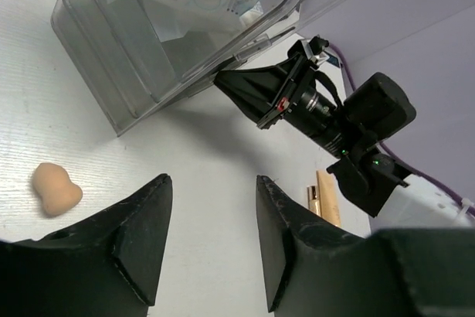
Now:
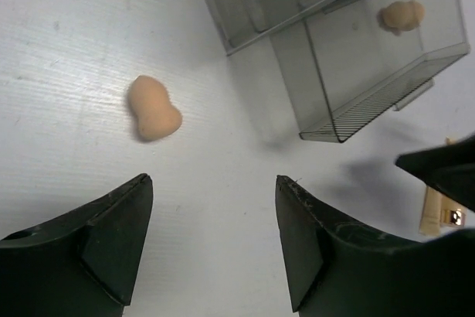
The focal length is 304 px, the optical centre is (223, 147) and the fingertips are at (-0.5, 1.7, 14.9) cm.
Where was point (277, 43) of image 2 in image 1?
[154, 122]
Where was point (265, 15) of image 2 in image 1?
[137, 105]
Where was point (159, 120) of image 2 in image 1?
[61, 197]
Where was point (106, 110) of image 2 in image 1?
[12, 196]
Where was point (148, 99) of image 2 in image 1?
[50, 181]
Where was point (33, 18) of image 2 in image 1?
out of view
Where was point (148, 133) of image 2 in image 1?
[52, 209]
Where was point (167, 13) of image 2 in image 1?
[63, 110]
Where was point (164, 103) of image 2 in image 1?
[65, 182]
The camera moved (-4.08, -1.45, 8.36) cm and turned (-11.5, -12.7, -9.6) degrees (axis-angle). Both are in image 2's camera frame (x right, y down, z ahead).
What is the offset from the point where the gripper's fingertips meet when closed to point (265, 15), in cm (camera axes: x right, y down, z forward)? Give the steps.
Same point in image 1: (137, 105)
Lens distortion: small
With the camera's turn undone = (137, 105) rotated by (11.5, 12.7, 9.6) degrees = (217, 34)
Disparity in x = 217 − 265 = -48 px
Pixels from centre = 217 − 223 = -6 px
Depth = (focal length × move right − pixels from centre × move ahead) / disparity = (304 × (-4.08) − (-6) × 8.36) / (-48) = (-1240.32 − (-50.16)) / (-48) = -1190.16 / (-48) = 24.8 cm
Right of the camera = (x − centre x) × depth / focal length = (265 − 223) × 24.8 / 304 = 3.4 cm
Down from the camera = (y − centre y) × depth / focal length = (15 − 147) × 24.8 / 304 = -10.8 cm
From the fingertips = (right, down, depth) − fingertips = (3.4, -10.8, 24.8) − (-0.5, 1.7, 14.9) = (3.9, -12.5, 9.9) cm
Is that point where the fingertips would close? no
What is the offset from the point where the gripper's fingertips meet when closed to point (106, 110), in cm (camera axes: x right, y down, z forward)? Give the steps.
Same point in image 1: (12, 196)
Lens distortion: small
With the camera's turn undone = (12, 196) rotated by (11.5, 12.7, 9.6) degrees = (100, 106)
Disparity in x = 100 − 106 = -6 px, too small to triangulate
Estimated depth ≈ 26.4 cm
Right of the camera = (x − centre x) × depth / focal length = (106 − 223) × 26.4 / 304 = -10.2 cm
Down from the camera = (y − centre y) × depth / focal length = (110 − 147) × 26.4 / 304 = -3.2 cm
From the fingertips = (right, down, depth) − fingertips = (-10.2, -3.2, 26.4) − (-0.5, 1.7, 14.9) = (-9.7, -4.9, 11.5) cm
Is that point where the fingertips would close? no
